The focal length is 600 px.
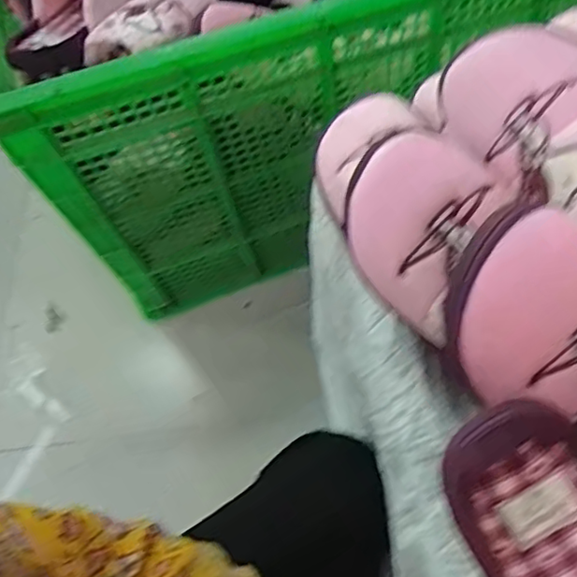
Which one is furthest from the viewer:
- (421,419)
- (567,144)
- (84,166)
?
(84,166)

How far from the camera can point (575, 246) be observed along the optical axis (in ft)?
0.913

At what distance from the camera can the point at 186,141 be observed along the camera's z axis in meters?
0.709

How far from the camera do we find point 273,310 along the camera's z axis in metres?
1.009

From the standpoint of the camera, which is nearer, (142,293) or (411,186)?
(411,186)

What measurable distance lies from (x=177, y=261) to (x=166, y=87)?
35.2cm

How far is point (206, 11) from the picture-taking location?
0.649 meters

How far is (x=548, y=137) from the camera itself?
1.068 ft

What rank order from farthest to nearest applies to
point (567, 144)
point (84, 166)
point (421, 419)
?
point (84, 166)
point (421, 419)
point (567, 144)

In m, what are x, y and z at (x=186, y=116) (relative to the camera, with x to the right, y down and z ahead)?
(-0.111, -0.197, 0.671)

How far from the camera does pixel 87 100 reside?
1.971ft

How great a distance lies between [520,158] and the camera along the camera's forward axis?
1.125ft

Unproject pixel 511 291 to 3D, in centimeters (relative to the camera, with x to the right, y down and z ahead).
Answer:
(10.8, 0.0, 28.4)

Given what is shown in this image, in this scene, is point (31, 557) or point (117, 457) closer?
point (31, 557)

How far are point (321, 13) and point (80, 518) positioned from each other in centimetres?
50.0

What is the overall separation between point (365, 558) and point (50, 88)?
0.508 m

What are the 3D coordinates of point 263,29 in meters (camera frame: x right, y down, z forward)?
(-0.024, -0.265, 0.588)

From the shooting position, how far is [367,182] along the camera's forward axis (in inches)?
13.97

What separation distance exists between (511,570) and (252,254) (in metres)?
0.722

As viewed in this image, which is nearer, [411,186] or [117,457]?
[411,186]

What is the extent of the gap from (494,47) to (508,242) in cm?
15.1

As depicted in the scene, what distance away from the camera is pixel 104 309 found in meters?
1.041
